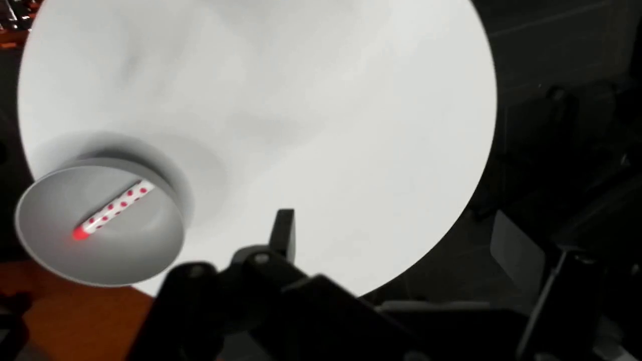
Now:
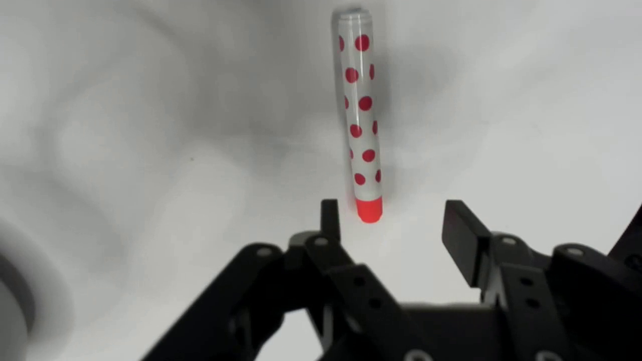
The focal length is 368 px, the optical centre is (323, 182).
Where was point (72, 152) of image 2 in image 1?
[216, 131]
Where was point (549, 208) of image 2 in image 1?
[434, 174]
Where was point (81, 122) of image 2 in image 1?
[223, 118]
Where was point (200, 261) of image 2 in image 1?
[261, 190]
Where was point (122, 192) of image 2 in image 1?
[233, 152]
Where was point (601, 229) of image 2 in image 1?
[461, 187]
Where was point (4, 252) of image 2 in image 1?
[169, 179]
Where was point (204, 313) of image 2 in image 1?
on the gripper
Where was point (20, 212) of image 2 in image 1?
[184, 159]
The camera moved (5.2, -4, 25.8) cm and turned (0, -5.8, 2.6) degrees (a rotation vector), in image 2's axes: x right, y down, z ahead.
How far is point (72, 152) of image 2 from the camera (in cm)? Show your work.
Same point in image 1: (216, 131)
Lens distortion: small
With the camera's turn undone = (216, 131) rotated by (0, 5.8, -2.6) degrees = (253, 136)
Parallax in x = 253 − 72 = 181 px
Pixels from centre = 253 − 323 = -70 px
Depth = (focal length × move right − pixels from centre × move ahead) / parallax = (368 × 5.2 − (-70) × 25.8) / 181 = (1913.6 − (-1806)) / 181 = 3719.6 / 181 = 20.6 cm
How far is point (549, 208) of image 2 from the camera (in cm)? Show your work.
Same point in image 1: (434, 174)
Lens distortion: small
With the camera's turn undone = (434, 174) rotated by (0, 5.8, -2.6) degrees = (476, 168)
Parallax in x = 476 − 549 = -73 px
Pixels from centre = 476 − 323 = 153 px
Depth = (focal length × move right − pixels from centre × move ahead) / parallax = (368 × 5.2 − 153 × 25.8) / (-73) = (1913.6 − 3947.4) / (-73) = -2033.8 / (-73) = 27.9 cm
